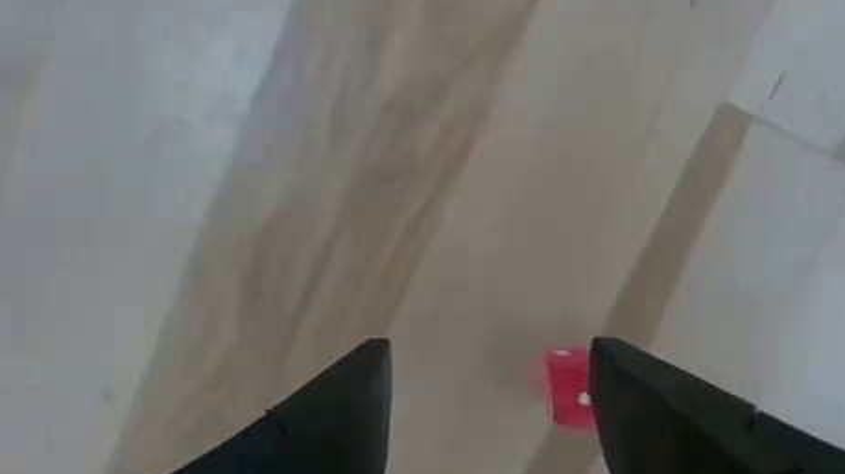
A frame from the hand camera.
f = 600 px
Estimate the distance from the fingertips to the tiny pink die. Give it in millimeters. No need to be exact. Format: JSON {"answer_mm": 33}
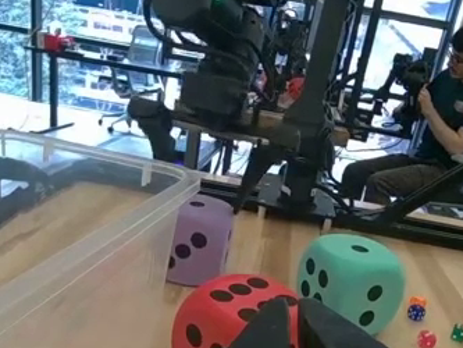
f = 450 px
Estimate the distance from the fingertips to the red die near (218,326). Give it in millimeters. No need to be exact. Format: JSON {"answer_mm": 196}
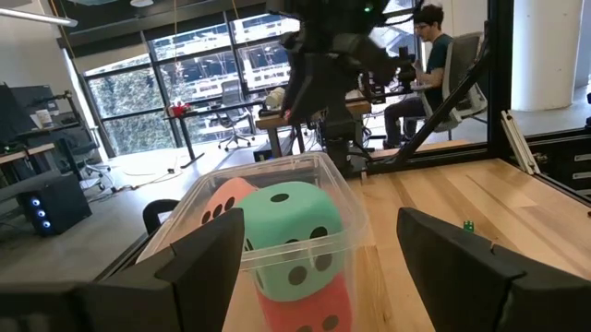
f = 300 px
Estimate the distance from the fingertips to the bin near (305,165). Give it in millimeters. No need to be exact. Format: JSON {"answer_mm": 334}
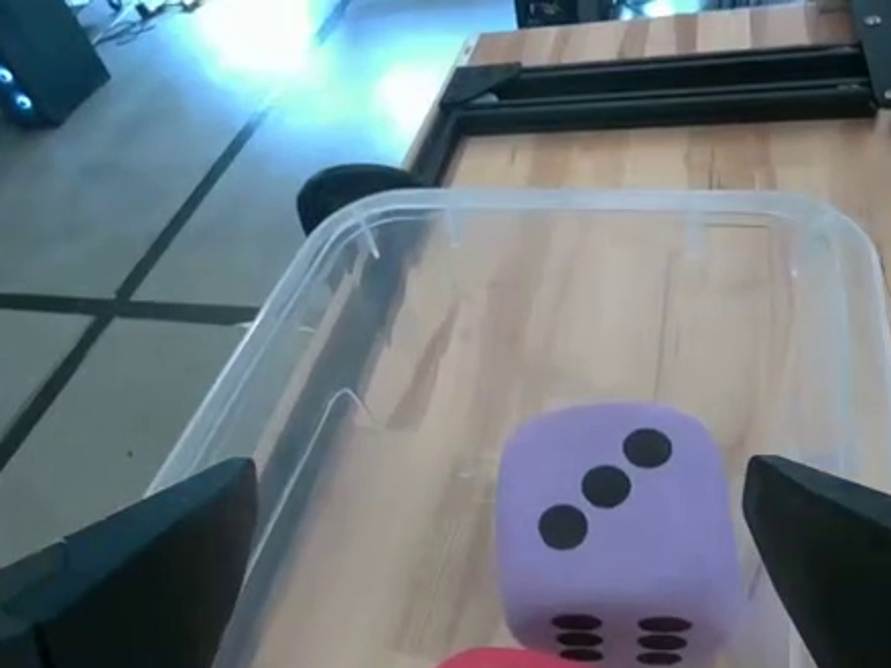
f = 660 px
Estimate the distance from the fingertips to the lavender die. Give it in millimeters. No need to be exact. Format: JSON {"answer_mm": 123}
